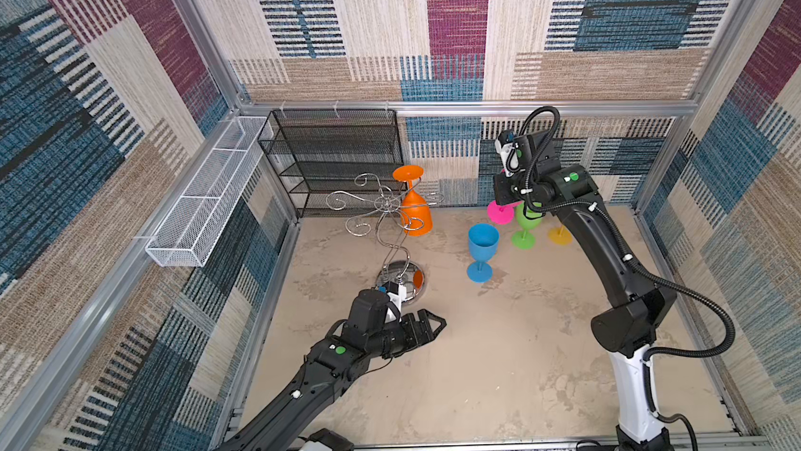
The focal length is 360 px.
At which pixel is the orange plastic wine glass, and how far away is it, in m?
(416, 217), 0.936 m
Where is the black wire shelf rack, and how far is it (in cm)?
(327, 162), 112.2 cm
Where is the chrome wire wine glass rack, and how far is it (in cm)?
(389, 207), 79.7 cm
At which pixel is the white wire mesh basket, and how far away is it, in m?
(191, 232), 0.718 m
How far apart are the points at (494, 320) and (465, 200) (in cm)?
46.5
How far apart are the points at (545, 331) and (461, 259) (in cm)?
32.3
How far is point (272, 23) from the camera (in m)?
0.811
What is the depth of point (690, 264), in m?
1.039
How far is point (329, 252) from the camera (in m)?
1.134
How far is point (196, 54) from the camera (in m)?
0.819
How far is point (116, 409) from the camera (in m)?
0.604
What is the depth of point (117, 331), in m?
0.606
